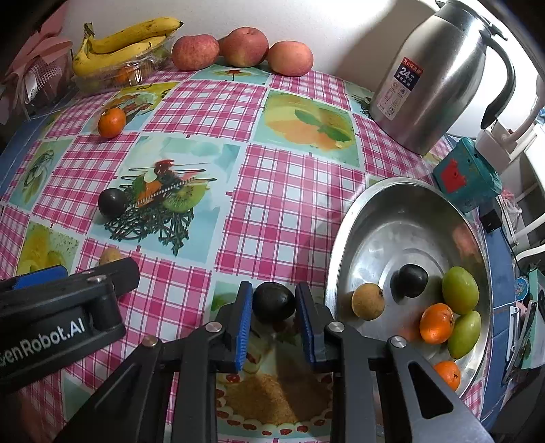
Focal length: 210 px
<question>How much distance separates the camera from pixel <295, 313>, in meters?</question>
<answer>0.136</answer>
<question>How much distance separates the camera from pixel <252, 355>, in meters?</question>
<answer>0.121</answer>
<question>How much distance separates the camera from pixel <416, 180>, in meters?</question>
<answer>0.164</answer>
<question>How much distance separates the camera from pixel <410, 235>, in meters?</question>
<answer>0.177</answer>
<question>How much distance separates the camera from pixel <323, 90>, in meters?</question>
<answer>0.265</answer>
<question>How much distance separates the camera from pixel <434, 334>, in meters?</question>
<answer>0.118</answer>
